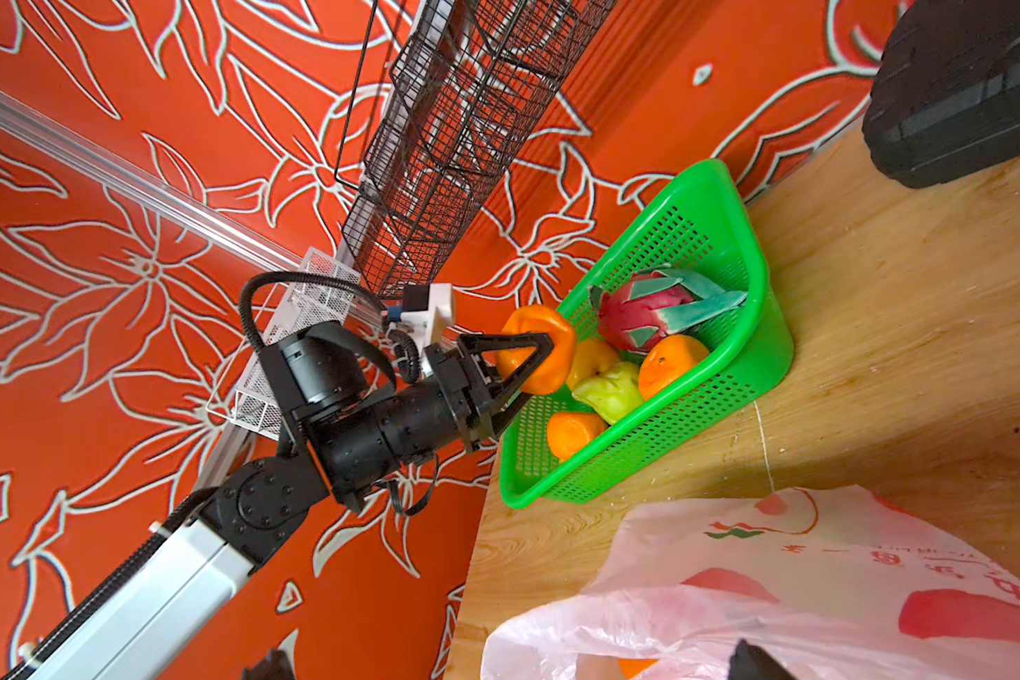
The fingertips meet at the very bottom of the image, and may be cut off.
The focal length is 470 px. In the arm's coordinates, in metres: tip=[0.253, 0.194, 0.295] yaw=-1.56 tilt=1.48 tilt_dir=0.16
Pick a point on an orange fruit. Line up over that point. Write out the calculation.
Orange fruit: pixel (676, 354)
Spot straight below the gripper: below the picture
Gap right in the picture ≈ -0.036 m
Gap up in the picture ≈ 0.349 m
Picture right, in the arm's axes = (cos(yaw), sin(yaw)) = (cos(-1.56), sin(-1.56)) = (0.011, -1.000)
Picture up, in the arm's axes = (-sin(yaw), cos(yaw)) = (1.000, 0.011)
Move = gap right * picture right + gap up * picture up = -0.036 * (0.011, -1.000) + 0.349 * (1.000, 0.011) = (0.349, 0.040) m
Target = tip + move = (0.253, 0.194) + (0.349, 0.040) = (0.602, 0.234) m
Distance to move = sqrt(0.349^2 + 0.040^2) = 0.351 m
Lined up to begin with (within 0.02 m)? 0.351 >= 0.02, so no
